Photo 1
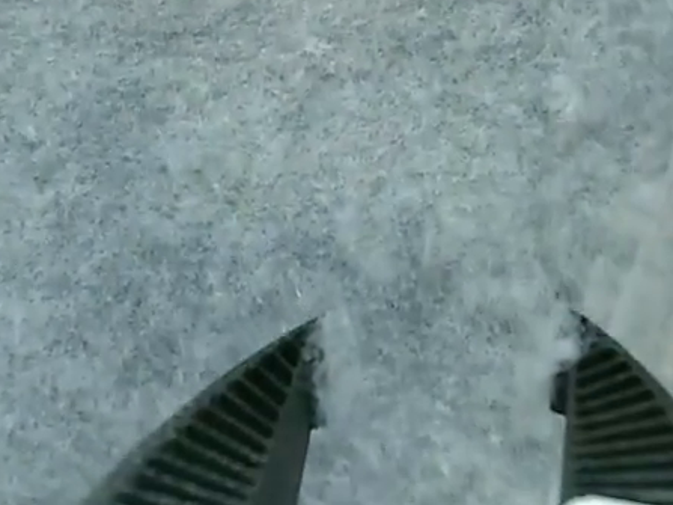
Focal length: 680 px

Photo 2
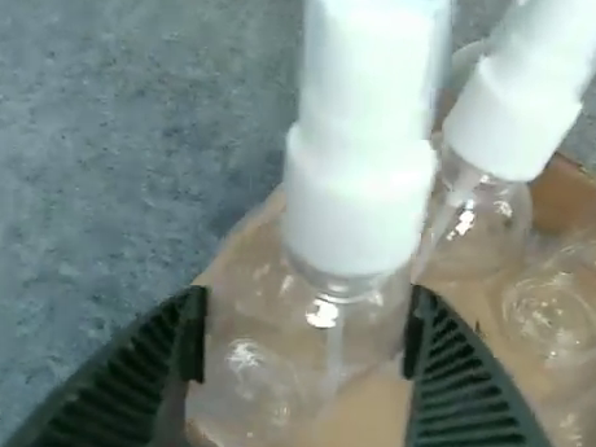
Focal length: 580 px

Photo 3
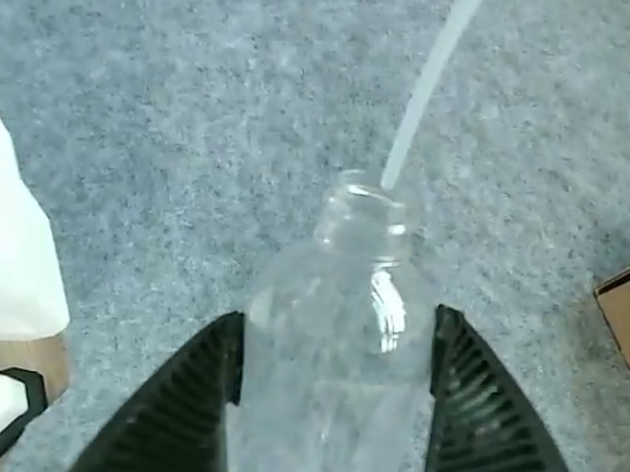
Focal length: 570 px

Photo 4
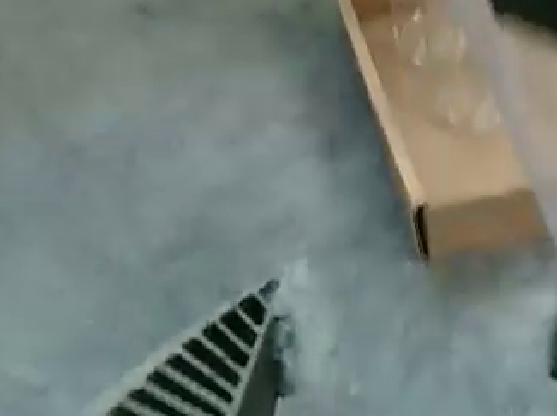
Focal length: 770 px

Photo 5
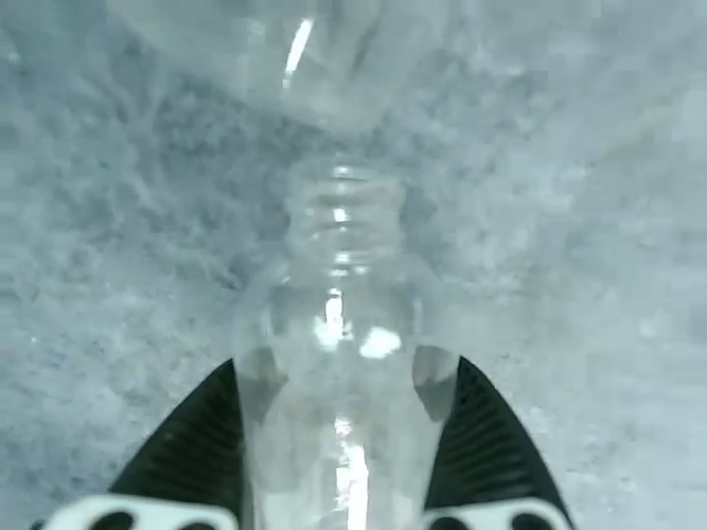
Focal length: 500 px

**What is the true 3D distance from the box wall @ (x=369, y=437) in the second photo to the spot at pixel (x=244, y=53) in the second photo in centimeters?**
18.0

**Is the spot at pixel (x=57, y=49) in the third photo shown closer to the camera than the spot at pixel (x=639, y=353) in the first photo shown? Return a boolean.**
False

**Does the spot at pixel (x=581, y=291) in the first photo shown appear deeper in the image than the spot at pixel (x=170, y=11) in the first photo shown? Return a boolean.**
False

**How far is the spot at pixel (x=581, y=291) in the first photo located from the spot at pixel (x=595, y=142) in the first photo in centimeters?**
3.7

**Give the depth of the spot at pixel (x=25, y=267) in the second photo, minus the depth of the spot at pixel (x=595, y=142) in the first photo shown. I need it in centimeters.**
5.0

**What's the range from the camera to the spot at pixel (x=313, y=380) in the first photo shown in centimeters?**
12.2

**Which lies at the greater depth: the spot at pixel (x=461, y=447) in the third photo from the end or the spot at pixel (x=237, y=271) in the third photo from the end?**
spot at pixel (x=237, y=271) in the third photo from the end

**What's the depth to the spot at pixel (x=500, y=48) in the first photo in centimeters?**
17.4

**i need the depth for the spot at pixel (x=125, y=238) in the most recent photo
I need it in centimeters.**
11.5

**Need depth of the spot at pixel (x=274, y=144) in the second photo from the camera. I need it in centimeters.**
25.5

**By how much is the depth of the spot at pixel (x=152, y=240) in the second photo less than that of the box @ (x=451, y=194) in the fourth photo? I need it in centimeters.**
4.9

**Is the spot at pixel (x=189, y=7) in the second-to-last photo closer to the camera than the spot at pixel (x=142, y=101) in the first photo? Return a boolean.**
False

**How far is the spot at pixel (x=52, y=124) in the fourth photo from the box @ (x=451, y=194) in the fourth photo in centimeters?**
19.8

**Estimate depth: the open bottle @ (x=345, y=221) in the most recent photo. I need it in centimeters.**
9.9

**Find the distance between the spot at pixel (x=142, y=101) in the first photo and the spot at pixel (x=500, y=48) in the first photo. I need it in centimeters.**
10.2

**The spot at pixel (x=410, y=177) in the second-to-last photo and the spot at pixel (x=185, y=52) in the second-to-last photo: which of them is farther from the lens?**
spot at pixel (x=185, y=52) in the second-to-last photo

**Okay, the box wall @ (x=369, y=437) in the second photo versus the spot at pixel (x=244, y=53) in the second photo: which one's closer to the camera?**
box wall @ (x=369, y=437) in the second photo

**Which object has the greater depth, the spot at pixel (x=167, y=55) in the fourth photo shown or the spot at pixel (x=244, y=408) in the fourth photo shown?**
spot at pixel (x=167, y=55) in the fourth photo shown

